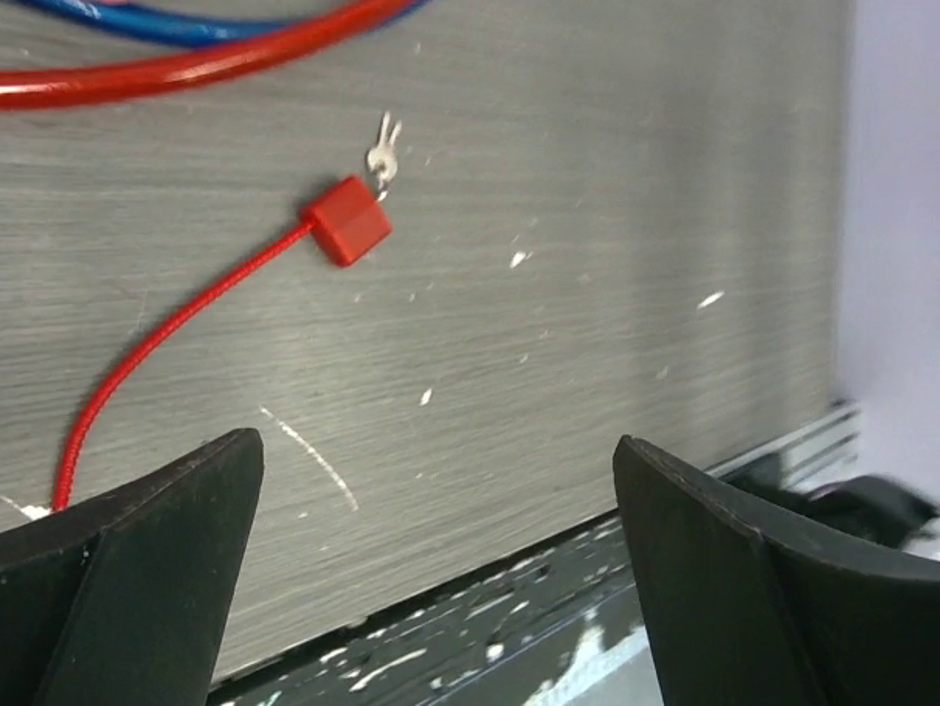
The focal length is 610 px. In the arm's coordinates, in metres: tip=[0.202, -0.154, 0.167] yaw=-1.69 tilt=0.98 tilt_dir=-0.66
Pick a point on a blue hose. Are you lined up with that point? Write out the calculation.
Blue hose: pixel (177, 31)
Where the gripper would land if lowered straight down: (227, 386)
Error right in the image ≈ -0.021 m
Error up in the image ≈ 0.143 m
Image right, in the arm's axes = (cos(yaw), sin(yaw)) = (cos(-1.69), sin(-1.69)) = (-0.119, -0.993)
Image up, in the arm's axes = (-sin(yaw), cos(yaw)) = (0.993, -0.119)
Move = error right · image right + error up · image up = -0.021 · (-0.119, -0.993) + 0.143 · (0.993, -0.119) = (0.144, 0.004) m
Target = tip + move = (0.202, -0.154) + (0.144, 0.004) = (0.346, -0.150) m
Length of the move = √(0.144² + 0.004²) = 0.144 m
Lined up (within 0.02 m)? 0.144 ≥ 0.02, so no
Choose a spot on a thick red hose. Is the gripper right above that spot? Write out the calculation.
Thick red hose: pixel (27, 89)
Where the gripper would land if lowered straight down: (227, 386)
Error right in the image ≈ -0.072 m
Error up in the image ≈ 0.108 m
Image right, in the arm's axes = (cos(yaw), sin(yaw)) = (cos(-1.69), sin(-1.69)) = (-0.119, -0.993)
Image up, in the arm's axes = (-sin(yaw), cos(yaw)) = (0.993, -0.119)
Move = error right · image right + error up · image up = -0.072 · (-0.119, -0.993) + 0.108 · (0.993, -0.119) = (0.116, 0.059) m
Target = tip + move = (0.202, -0.154) + (0.116, 0.059) = (0.318, -0.095) m
Length of the move = √(0.116² + 0.059²) = 0.130 m
Lined up (within 0.02 m)? 0.130 ≥ 0.02, so no
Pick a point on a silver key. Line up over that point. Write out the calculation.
Silver key: pixel (380, 159)
Where the gripper would land if lowered straight down: (227, 386)
Error right in the image ≈ 0.078 m
Error up in the image ≈ 0.112 m
Image right, in the arm's axes = (cos(yaw), sin(yaw)) = (cos(-1.69), sin(-1.69)) = (-0.119, -0.993)
Image up, in the arm's axes = (-sin(yaw), cos(yaw)) = (0.993, -0.119)
Move = error right · image right + error up · image up = 0.078 · (-0.119, -0.993) + 0.112 · (0.993, -0.119) = (0.102, -0.091) m
Target = tip + move = (0.202, -0.154) + (0.102, -0.091) = (0.304, -0.245) m
Length of the move = √(0.102² + (-0.091)²) = 0.137 m
Already lined up (within 0.02 m)? 0.137 ≥ 0.02, so no
